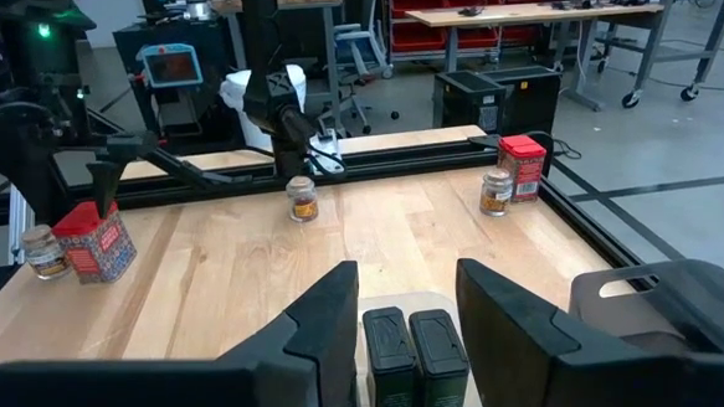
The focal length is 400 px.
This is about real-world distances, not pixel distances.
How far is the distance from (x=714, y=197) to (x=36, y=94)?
2855mm

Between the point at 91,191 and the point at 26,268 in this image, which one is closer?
the point at 26,268

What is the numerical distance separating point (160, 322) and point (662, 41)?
4848mm

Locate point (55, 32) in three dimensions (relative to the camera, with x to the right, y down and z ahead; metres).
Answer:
(-0.292, -0.162, 0.381)

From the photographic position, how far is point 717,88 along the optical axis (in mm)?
3600

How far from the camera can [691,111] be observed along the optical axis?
3.223 meters

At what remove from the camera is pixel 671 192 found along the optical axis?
2210 mm

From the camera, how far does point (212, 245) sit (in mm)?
541

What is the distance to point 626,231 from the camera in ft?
6.351

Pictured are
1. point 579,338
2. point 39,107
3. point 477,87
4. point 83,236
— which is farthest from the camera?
point 477,87

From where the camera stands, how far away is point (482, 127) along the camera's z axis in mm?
2270

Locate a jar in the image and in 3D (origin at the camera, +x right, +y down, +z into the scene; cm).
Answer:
[44, 251], at (-37.9, 5.7, 47.6)

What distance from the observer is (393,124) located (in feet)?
10.301

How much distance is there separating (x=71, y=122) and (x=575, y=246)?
584mm

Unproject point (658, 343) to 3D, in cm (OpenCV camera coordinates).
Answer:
(27.7, 13.0, 36.6)

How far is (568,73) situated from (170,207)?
14.066 ft

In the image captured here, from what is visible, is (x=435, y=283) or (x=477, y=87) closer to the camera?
(x=435, y=283)

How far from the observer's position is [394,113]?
335.7cm
